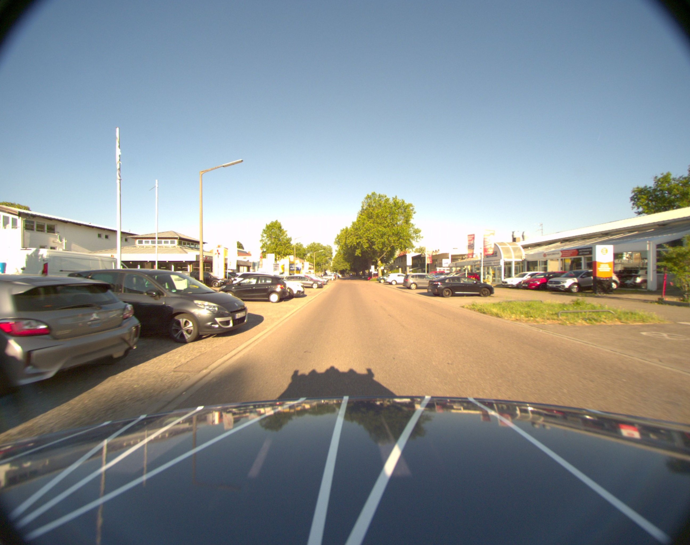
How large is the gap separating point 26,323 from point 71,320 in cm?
39

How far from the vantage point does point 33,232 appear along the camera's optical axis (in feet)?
89.2

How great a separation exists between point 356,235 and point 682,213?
40.7 m

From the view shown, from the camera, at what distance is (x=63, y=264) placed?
40.1 ft

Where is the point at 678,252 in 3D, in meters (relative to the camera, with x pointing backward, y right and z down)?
(-10.84, 14.85, -1.02)

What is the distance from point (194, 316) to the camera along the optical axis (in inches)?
205

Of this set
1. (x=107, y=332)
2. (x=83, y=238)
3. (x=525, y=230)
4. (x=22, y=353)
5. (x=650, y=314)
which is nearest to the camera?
(x=22, y=353)

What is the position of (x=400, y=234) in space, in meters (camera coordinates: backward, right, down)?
(-46.26, 10.40, -7.82)

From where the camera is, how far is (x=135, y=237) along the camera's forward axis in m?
33.5

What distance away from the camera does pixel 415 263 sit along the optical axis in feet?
226

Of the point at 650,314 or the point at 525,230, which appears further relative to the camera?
the point at 525,230

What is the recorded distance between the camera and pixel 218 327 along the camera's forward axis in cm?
539

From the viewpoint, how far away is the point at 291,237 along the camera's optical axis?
2390 inches

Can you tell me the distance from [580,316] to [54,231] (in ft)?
187

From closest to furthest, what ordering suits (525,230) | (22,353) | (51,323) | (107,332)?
(22,353) < (51,323) < (107,332) < (525,230)

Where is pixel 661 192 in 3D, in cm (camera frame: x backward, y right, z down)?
(-4599, 5974, -1574)

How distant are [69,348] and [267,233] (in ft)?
196

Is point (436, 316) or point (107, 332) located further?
point (436, 316)

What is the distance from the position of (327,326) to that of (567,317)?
7.86m

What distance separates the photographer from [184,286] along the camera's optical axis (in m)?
6.12

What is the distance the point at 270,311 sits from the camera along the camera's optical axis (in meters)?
11.0

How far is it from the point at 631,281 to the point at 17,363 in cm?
2828

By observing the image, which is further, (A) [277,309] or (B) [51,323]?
(A) [277,309]
